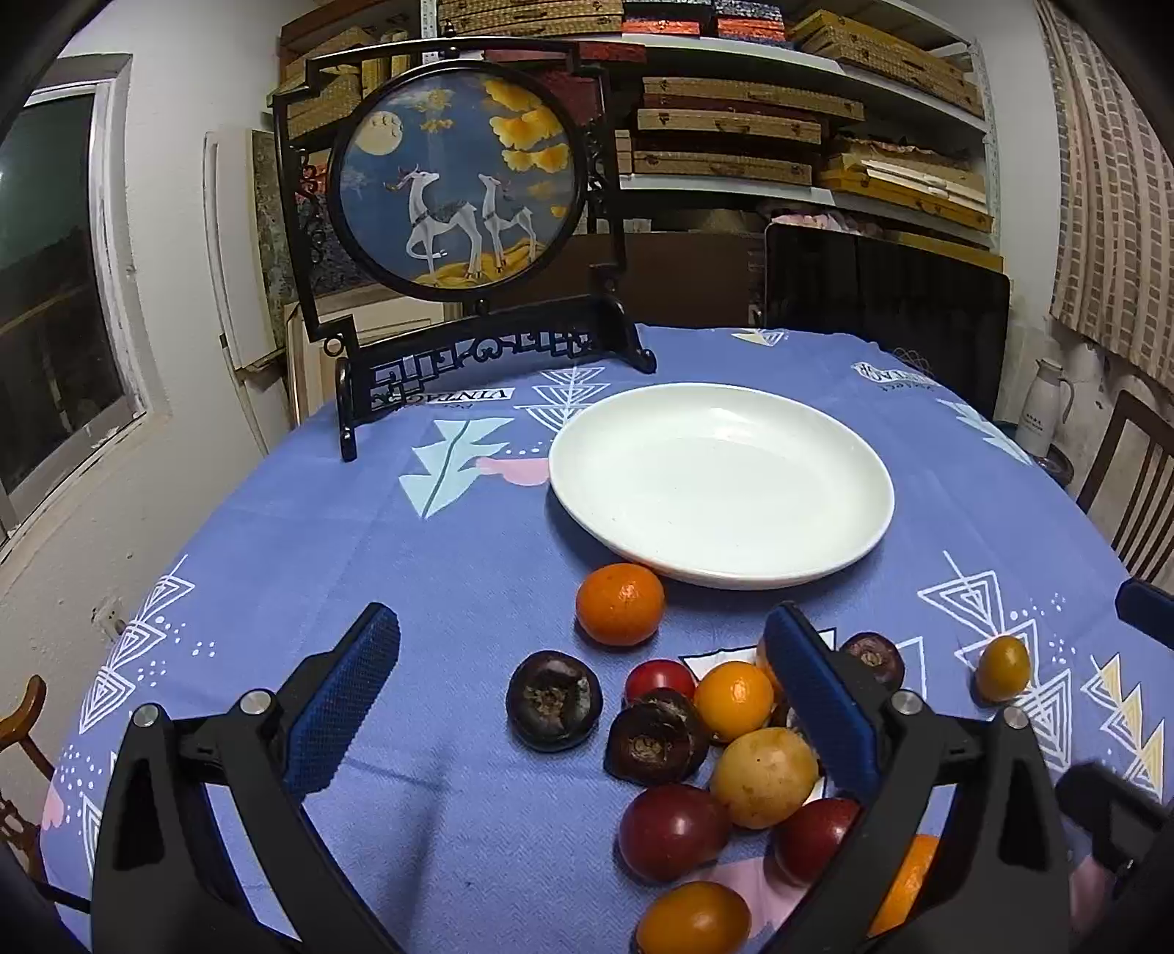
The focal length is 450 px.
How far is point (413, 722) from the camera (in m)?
0.188
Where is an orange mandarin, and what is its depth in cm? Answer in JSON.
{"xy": [621, 604], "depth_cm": 21.0}
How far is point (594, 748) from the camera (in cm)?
17.7
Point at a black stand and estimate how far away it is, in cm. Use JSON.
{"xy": [459, 213], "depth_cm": 42.8}
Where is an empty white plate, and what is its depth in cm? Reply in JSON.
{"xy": [723, 485], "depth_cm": 33.0}
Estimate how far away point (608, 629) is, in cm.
20.9
